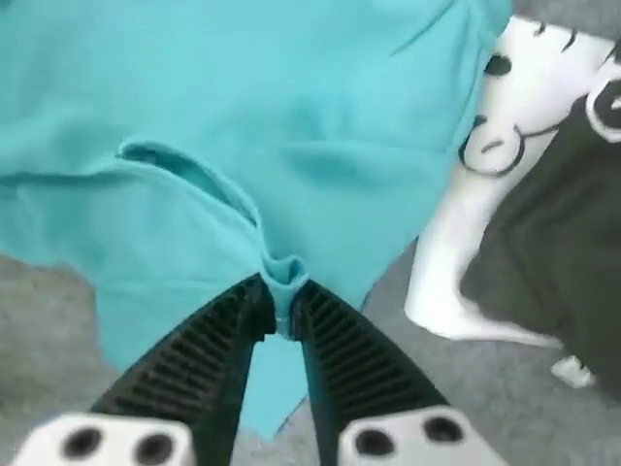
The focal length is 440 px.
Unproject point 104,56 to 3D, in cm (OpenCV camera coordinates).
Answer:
(-8.9, -7.6, 19.7)

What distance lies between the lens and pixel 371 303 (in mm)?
231

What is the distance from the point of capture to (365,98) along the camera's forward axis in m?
0.18

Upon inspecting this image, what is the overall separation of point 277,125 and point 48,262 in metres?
0.14

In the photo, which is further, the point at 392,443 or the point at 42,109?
the point at 42,109

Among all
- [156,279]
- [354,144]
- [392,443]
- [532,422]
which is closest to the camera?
[392,443]

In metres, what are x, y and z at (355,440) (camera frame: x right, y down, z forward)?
(0.008, 0.035, 0.074)

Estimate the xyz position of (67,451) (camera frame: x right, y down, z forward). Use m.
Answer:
(-0.038, 0.036, 0.071)

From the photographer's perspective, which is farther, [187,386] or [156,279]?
[156,279]

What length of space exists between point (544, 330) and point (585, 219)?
0.168ft

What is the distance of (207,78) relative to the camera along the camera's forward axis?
0.19m

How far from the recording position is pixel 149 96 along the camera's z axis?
0.20m

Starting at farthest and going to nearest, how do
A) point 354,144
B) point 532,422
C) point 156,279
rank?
point 532,422 > point 156,279 > point 354,144

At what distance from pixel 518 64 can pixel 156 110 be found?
0.518 feet

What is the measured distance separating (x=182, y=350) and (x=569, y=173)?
6.69 inches

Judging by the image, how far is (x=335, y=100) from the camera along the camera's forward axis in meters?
0.19

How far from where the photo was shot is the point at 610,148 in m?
0.18

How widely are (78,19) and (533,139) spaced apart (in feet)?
0.67

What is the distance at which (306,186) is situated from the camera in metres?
0.19

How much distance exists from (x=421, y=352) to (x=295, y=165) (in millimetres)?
126

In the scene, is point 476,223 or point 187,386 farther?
point 476,223

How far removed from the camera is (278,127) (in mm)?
190

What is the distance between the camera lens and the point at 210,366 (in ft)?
0.30
